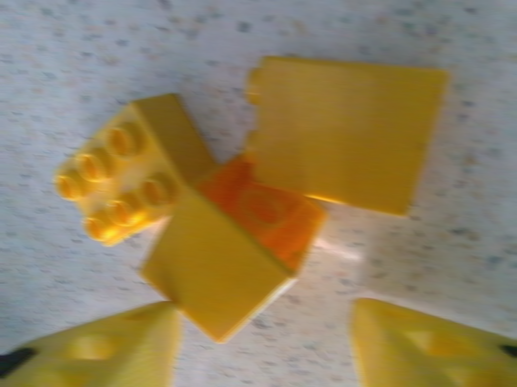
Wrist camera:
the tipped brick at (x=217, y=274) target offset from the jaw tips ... left 1.2 centimetres, then up 1.8 centimetres, then back 0.4 centimetres
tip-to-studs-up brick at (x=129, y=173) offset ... left 4.0 centimetres, then up 3.7 centimetres, then forward 1.8 centimetres
